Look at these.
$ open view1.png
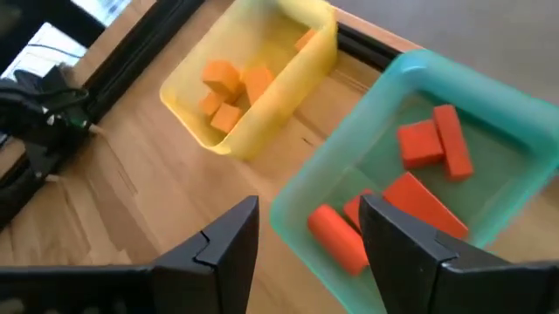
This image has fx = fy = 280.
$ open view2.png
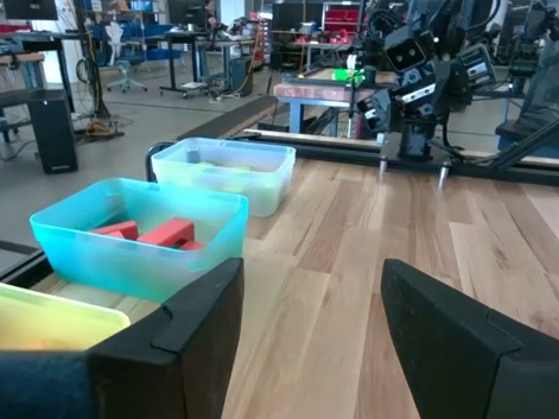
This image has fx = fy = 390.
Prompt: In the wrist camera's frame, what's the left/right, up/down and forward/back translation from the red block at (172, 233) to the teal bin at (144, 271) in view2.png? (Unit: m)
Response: 0.004 left / 0.029 down / 0.074 back

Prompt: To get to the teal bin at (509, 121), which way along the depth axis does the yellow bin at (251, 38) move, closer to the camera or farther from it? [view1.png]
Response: closer

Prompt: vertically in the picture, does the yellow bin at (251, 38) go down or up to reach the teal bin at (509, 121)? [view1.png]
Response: down

